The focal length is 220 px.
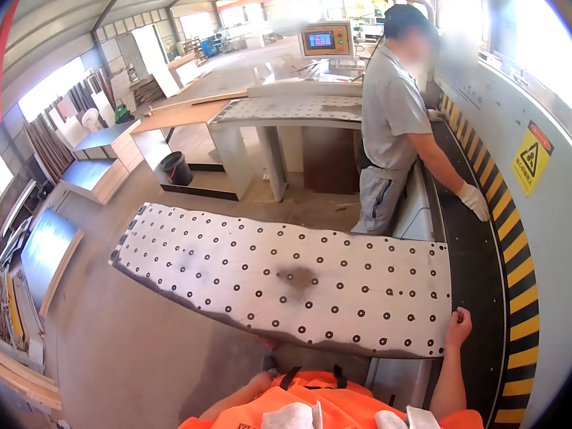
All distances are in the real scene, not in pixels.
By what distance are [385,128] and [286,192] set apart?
58.97 inches

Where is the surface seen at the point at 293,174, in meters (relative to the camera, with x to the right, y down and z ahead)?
(0.079, -0.400, 2.182)

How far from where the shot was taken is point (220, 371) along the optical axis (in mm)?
1272

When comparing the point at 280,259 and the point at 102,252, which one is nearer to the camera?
the point at 280,259

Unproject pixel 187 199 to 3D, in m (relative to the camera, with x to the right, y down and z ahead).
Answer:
(-1.129, -0.166, 2.352)

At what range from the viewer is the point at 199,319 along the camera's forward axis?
1.556m

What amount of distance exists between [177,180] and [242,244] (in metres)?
2.055

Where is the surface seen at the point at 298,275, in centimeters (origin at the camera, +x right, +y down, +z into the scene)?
(3.9, 18.7, 65.8)

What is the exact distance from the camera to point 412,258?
2.057 ft

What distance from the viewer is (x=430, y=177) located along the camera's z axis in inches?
34.01

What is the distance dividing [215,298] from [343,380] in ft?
1.529

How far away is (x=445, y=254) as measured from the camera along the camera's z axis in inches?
23.88

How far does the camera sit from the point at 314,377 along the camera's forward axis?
51.4cm

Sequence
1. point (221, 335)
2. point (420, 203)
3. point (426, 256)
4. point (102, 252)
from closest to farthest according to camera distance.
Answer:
1. point (426, 256)
2. point (420, 203)
3. point (221, 335)
4. point (102, 252)

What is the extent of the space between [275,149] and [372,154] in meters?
1.045

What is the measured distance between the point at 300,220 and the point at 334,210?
34.5cm

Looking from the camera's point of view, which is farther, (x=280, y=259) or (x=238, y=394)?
(x=280, y=259)

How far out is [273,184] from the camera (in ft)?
6.326

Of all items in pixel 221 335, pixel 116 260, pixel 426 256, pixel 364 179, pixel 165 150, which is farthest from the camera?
pixel 165 150

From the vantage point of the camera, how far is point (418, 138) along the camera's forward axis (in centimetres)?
67.0

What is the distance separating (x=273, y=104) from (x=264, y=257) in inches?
48.60

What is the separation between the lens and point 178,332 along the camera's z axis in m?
1.545

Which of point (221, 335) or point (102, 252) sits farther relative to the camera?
point (102, 252)
